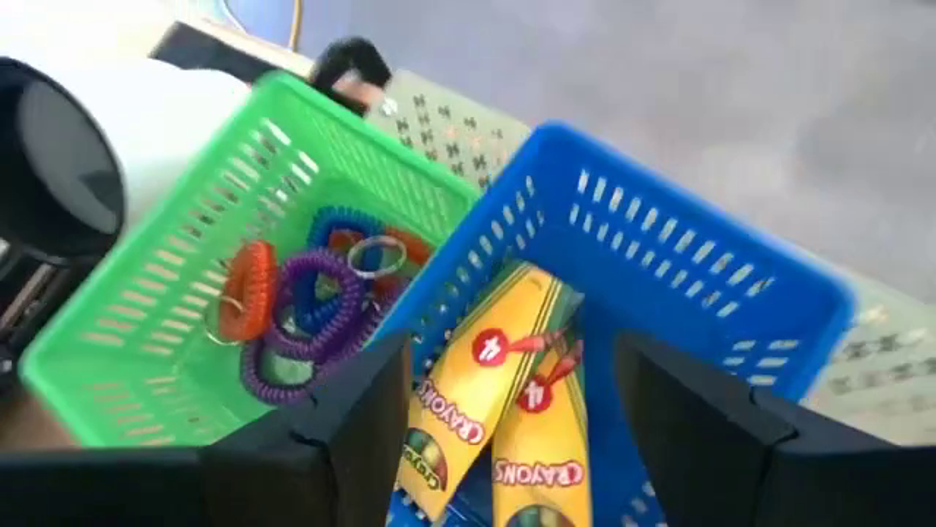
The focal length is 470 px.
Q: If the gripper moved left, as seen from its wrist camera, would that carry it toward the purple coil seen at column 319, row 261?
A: Yes
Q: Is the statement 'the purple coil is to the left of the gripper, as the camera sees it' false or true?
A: True
